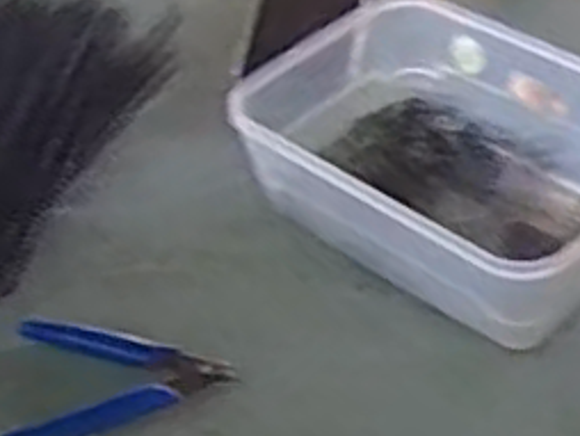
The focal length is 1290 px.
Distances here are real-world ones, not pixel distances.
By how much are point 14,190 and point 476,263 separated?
319mm

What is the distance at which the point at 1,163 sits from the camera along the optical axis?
830 millimetres

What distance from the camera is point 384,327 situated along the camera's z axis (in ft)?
2.206

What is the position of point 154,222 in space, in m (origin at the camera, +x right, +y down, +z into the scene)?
(-0.086, 0.003, 0.831)

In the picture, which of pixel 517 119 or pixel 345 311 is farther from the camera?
pixel 517 119

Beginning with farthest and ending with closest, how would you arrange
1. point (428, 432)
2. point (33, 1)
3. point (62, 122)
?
point (33, 1) → point (62, 122) → point (428, 432)

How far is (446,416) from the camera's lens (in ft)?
2.023

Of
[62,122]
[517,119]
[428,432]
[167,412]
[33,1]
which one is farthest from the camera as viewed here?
[33,1]

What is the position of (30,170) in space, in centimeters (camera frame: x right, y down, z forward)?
(-16.1, -2.9, 82.7)

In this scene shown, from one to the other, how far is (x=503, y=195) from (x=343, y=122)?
0.384 feet

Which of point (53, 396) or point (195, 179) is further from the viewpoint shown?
point (195, 179)

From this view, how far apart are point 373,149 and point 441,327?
0.563 ft

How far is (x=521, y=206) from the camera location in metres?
0.747

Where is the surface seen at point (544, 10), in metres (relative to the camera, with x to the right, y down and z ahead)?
(0.189, -0.154, 0.960)

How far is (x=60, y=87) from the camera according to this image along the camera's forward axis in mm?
919

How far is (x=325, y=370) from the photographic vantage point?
0.659 metres

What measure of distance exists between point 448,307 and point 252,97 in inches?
7.75

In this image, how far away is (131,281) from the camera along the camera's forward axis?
77.9 centimetres

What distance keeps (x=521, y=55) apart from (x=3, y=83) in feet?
1.205

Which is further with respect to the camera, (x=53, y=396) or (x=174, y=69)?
(x=174, y=69)

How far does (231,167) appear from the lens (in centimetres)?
84.4

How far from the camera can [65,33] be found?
0.979 m

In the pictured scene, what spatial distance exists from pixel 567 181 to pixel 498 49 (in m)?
0.094
